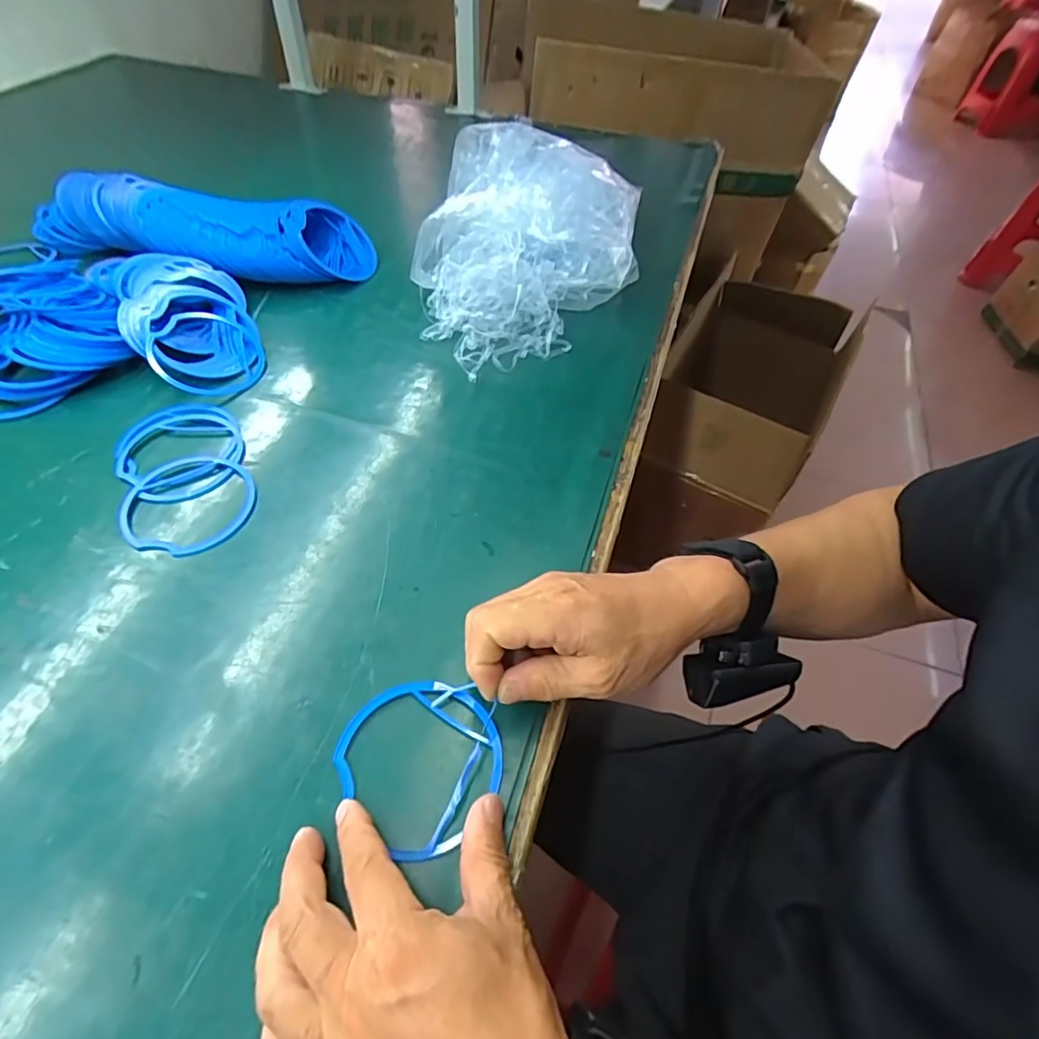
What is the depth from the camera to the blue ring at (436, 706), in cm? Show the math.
Edges: (415, 681), (415, 863)
Physical span across the view ≈ 10.3 cm
Span in the image = 863 − 681 = 182 px
Focal length ≈ 560 px
Depth = focal length × physical span / span in the image = 560 × 10.3 / 182 = 31.7 cm
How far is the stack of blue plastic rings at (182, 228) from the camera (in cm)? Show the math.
Edges: (36, 210), (376, 258)
Physical span across the view ≈ 38.3 cm
Span in the image = √((376 − 36)² + (258 − 210)²) = 343 px
Depth = focal length × physical span / span in the image = 560 × 38.3 / 343 = 62.5 cm
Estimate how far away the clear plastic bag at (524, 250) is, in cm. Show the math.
Edges: (508, 121), (508, 371)
Physical span across the view ≈ 27.5 cm
Span in the image = 371 − 121 = 250 px
Depth = focal length × physical span / span in the image = 560 × 27.5 / 250 = 61.6 cm
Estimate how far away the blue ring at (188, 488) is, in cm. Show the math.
Edges: (120, 506), (256, 506)
Physical span across the view ≈ 10.4 cm
Span in the image = 256 − 120 = 136 px
Depth = focal length × physical span / span in the image = 560 × 10.4 / 136 = 42.8 cm
